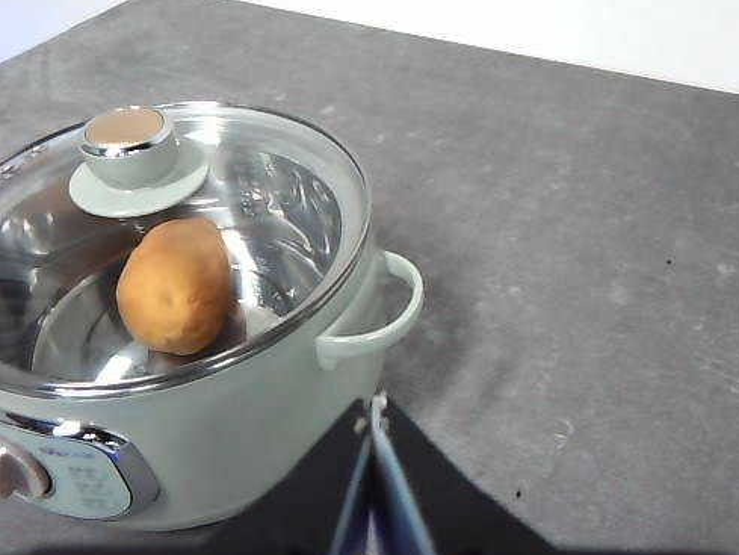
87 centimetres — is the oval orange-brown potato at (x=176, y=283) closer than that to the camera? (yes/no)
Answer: yes
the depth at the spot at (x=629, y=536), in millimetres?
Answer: 369 millimetres
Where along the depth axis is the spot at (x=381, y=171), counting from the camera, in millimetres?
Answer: 636 millimetres
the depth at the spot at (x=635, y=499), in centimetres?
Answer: 38.4 centimetres
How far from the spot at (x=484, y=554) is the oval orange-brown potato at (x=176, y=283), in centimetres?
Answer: 34.7 centimetres
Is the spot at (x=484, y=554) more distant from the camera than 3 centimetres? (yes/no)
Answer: yes
